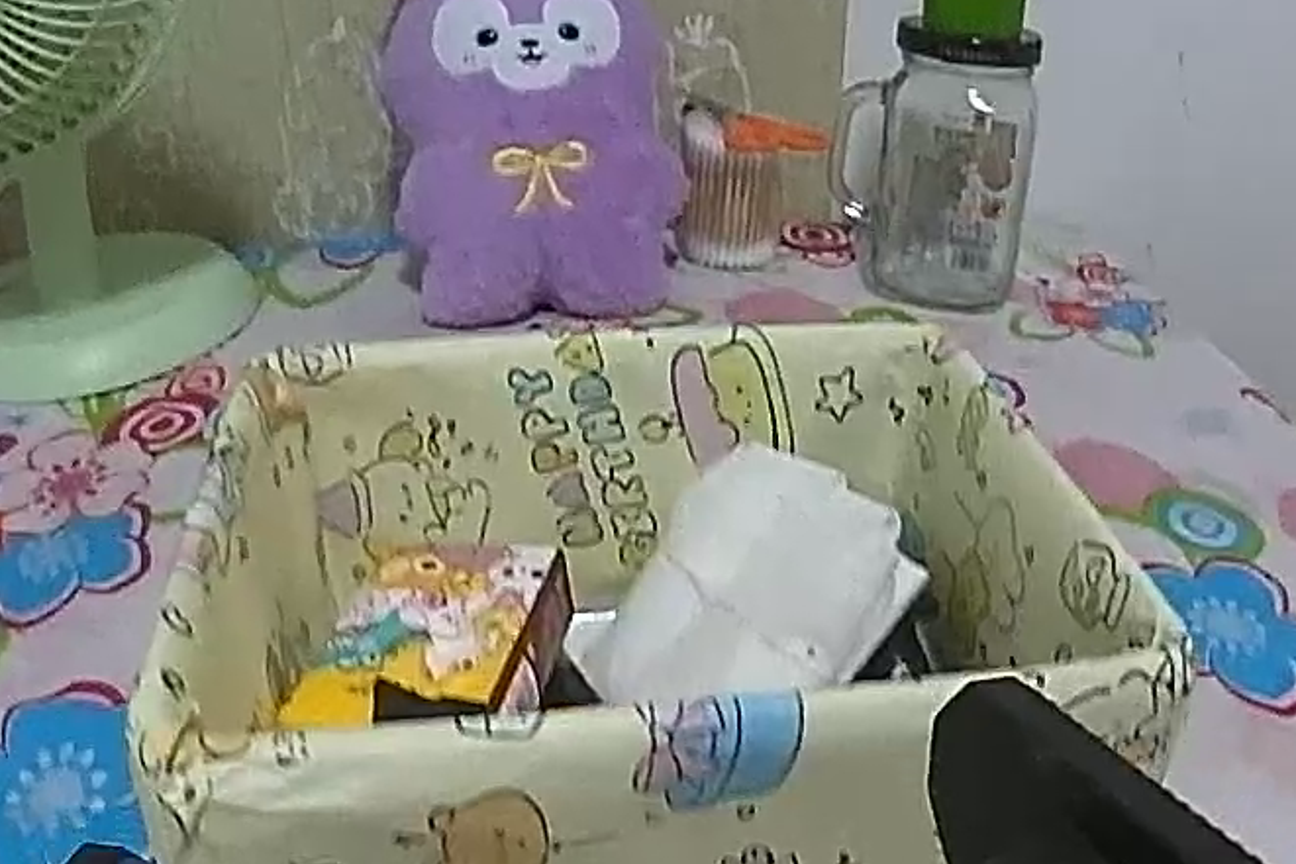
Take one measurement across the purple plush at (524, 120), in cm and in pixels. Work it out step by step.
Actual span ≈ 12.5 cm
Edge pixels: (401, 137), (658, 103)
Span in the image = √((658 − 401)² + (137 − 103)²) = 259 px
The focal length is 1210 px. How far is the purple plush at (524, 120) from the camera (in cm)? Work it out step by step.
Depth = focal length × actual span ÷ span in the image = 1210 × 12.5 ÷ 259 = 58.4 cm
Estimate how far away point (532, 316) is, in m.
0.570
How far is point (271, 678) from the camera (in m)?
0.260
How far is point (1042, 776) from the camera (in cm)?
9.1
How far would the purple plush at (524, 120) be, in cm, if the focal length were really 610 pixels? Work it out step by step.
Depth = focal length × actual span ÷ span in the image = 610 × 12.5 ÷ 259 = 29.4 cm
